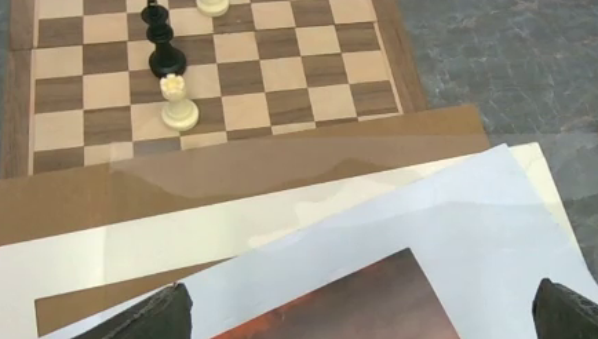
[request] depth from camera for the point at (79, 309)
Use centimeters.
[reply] Somewhere near 36cm.
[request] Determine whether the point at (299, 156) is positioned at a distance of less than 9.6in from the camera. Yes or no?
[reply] no
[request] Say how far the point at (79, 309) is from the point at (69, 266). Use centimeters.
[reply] About 3cm apart.
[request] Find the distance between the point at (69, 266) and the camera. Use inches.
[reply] It's about 14in away.
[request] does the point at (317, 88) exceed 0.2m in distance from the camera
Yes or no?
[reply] yes
